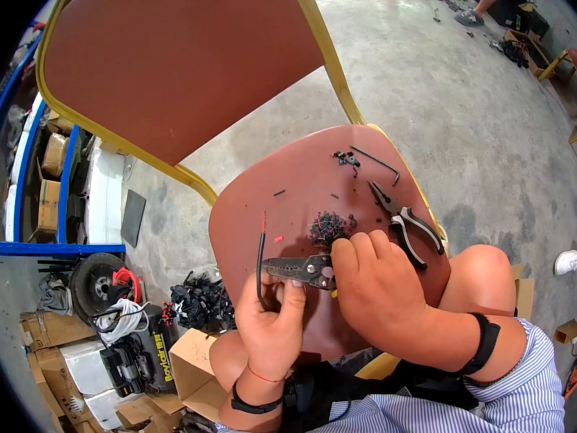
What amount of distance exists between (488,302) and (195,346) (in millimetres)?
862

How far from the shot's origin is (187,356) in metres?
0.62

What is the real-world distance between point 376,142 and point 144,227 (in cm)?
133.1

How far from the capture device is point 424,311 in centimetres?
17.6

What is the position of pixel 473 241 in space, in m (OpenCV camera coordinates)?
(0.680, 0.090, 0.604)

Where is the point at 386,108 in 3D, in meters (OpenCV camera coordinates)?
(0.386, -0.438, 0.750)

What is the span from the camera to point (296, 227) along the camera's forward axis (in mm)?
366

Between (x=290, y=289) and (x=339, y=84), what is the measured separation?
0.36 m

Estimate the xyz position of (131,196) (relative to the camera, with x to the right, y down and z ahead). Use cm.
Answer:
(-106.8, -14.0, 122.2)

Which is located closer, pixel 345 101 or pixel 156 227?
pixel 345 101

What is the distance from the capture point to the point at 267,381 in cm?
20.4

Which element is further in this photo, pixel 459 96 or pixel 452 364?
pixel 459 96

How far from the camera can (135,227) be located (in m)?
1.17

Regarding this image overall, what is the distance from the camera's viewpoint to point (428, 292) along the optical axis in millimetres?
279

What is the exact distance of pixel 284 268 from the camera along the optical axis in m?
0.22

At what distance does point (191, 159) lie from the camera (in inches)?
41.27

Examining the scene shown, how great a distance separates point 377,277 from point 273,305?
126 mm

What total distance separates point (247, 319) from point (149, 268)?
4.031 ft

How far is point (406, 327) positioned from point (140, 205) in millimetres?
1450

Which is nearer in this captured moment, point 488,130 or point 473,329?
point 473,329

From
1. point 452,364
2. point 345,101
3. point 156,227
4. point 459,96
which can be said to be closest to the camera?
point 452,364

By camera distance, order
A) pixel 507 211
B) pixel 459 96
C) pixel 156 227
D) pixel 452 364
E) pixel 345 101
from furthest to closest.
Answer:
1. pixel 156 227
2. pixel 459 96
3. pixel 507 211
4. pixel 345 101
5. pixel 452 364

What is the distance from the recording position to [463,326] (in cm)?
15.4
